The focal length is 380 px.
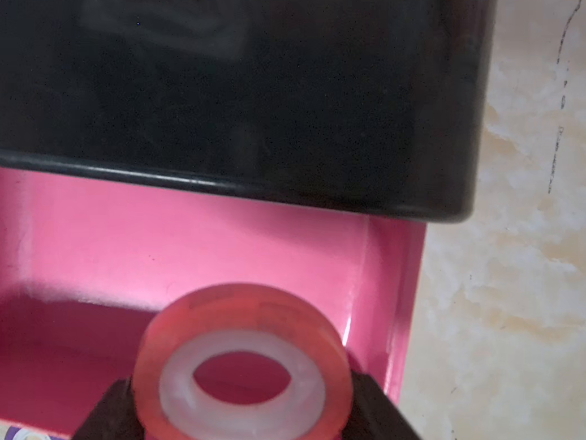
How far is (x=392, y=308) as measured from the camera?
0.13 metres

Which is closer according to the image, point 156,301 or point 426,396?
point 156,301

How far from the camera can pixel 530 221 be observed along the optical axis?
0.29 metres

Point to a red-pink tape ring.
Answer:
(244, 312)

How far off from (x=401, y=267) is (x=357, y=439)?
0.05 m

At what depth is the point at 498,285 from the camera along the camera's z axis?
293mm

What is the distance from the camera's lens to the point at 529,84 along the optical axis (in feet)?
0.94

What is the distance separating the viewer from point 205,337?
0.268 ft

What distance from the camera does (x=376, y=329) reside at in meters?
0.14

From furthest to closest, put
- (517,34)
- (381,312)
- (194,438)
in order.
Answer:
(517,34), (381,312), (194,438)

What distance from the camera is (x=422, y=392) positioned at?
0.30 metres

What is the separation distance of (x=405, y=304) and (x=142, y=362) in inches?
3.15

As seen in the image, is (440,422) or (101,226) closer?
(101,226)

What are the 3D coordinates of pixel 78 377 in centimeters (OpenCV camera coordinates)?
(-9.1, 6.2, 15.3)

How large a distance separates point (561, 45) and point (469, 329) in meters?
0.19

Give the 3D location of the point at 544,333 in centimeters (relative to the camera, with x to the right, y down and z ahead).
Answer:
(16.8, 7.1, 29.5)

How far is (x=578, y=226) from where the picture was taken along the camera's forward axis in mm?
291

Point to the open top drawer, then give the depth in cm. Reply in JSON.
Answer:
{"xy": [67, 262], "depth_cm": 16.0}

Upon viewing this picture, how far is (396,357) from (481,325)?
19.2 centimetres
